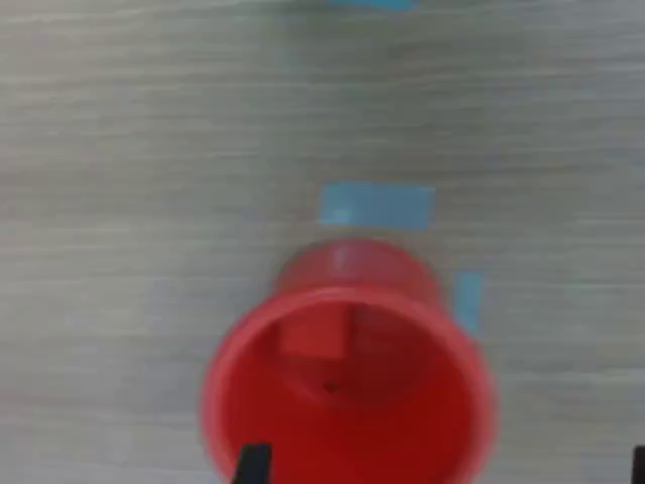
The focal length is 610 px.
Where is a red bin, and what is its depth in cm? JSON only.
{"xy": [350, 372], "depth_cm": 26.7}
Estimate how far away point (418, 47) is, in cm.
23.0
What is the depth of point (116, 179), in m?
0.256
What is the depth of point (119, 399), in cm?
29.1
